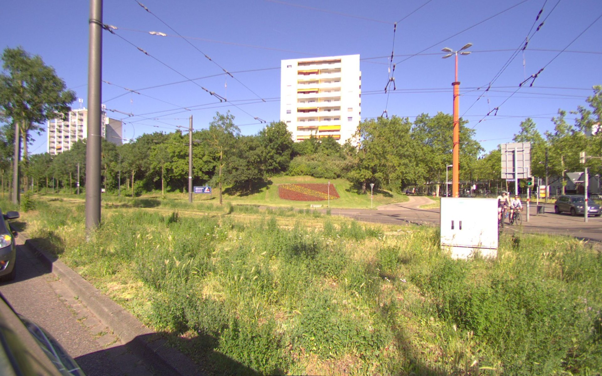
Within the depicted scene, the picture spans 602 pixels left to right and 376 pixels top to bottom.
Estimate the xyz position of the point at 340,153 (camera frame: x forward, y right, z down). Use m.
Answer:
(59.71, 8.54, -6.20)

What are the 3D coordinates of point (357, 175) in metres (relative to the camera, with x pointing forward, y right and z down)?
(44.95, 8.76, -1.59)

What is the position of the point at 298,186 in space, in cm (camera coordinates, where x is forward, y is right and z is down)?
(5035, 26, -1)

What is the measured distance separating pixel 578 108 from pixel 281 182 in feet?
133

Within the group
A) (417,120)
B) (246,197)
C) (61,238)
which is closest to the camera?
(61,238)

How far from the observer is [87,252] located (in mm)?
6656

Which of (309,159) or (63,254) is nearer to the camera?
(63,254)

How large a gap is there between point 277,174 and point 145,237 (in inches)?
1893

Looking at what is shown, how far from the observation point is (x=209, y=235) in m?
8.38

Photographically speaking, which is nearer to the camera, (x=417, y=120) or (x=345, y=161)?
(x=345, y=161)

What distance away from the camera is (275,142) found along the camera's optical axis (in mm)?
53311

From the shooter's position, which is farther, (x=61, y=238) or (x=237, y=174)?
(x=237, y=174)

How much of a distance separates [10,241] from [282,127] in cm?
4973

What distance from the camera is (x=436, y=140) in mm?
71163

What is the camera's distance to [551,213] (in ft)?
87.2

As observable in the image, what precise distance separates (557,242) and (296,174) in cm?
4708

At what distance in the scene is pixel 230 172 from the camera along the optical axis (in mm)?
50400

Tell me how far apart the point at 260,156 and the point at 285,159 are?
14.2 ft

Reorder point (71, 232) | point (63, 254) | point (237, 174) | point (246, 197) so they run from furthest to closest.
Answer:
1. point (246, 197)
2. point (237, 174)
3. point (71, 232)
4. point (63, 254)

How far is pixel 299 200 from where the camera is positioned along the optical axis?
143 ft

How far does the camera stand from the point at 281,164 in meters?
53.4

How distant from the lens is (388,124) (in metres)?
74.9

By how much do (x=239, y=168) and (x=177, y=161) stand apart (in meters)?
15.5
